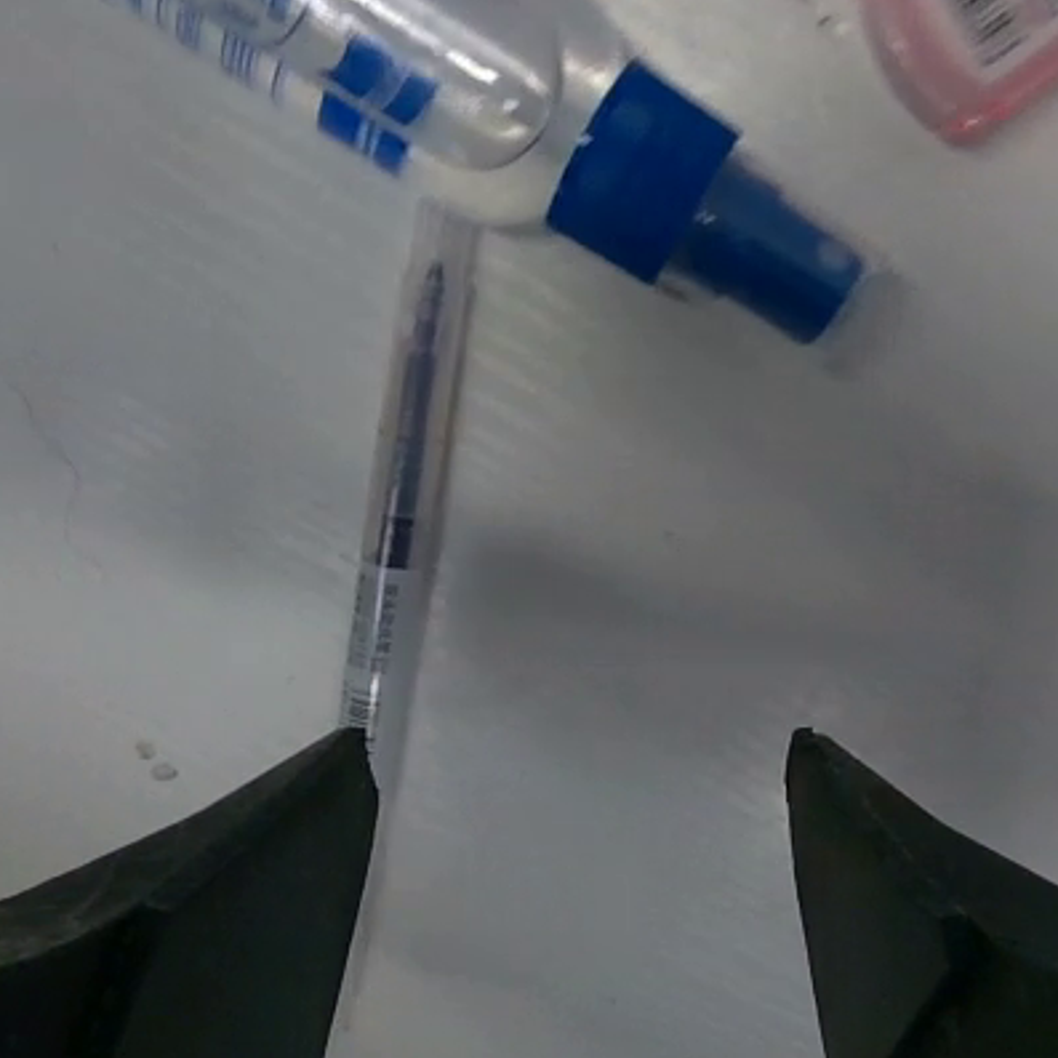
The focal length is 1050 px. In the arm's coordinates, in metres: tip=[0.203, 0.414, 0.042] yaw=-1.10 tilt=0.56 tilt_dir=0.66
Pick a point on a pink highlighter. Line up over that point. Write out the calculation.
Pink highlighter: at (942, 86)
Spot straight below the gripper: (602, 689)
Gap right in the picture ≈ 0.045 m
Gap up in the picture ≈ 0.088 m
Picture right, in the arm's axes = (cos(yaw), sin(yaw)) = (cos(-1.10), sin(-1.10)) = (0.454, -0.891)
Picture up, in the arm's axes = (-sin(yaw), cos(yaw)) = (0.891, 0.454)
Move = gap right × picture right + gap up × picture up = 0.045 × (0.454, -0.891) + 0.088 × (0.891, 0.454) = (0.099, 0.000) m
New position = tip + move = (0.203, 0.414) + (0.099, 0.000) = (0.302, 0.414) m
Distance to move = √(0.099² + 0.000²) = 0.099 m
Lined up before the move (within 0.02 m)? 0.099 ≥ 0.02, so no
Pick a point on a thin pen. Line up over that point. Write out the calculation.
Thin pen: at (395, 499)
Spot straight below the gripper: (602, 689)
Gap right in the picture ≈ -0.032 m
Gap up in the picture ≈ 0.031 m
Picture right, in the arm's axes = (cos(yaw), sin(yaw)) = (cos(-1.10), sin(-1.10)) = (0.454, -0.891)
Picture up, in the arm's axes = (-sin(yaw), cos(yaw)) = (0.891, 0.454)
Move = gap right × picture right + gap up × picture up = -0.032 × (0.454, -0.891) + 0.031 × (0.891, 0.454) = (0.013, 0.043) m
New position = tip + move = (0.203, 0.414) + (0.013, 0.043) = (0.216, 0.457) m
Distance to move = √(0.013² + 0.043²) = 0.045 m
Lined up before the move (within 0.02 m)? 0.045 ≥ 0.02, so no
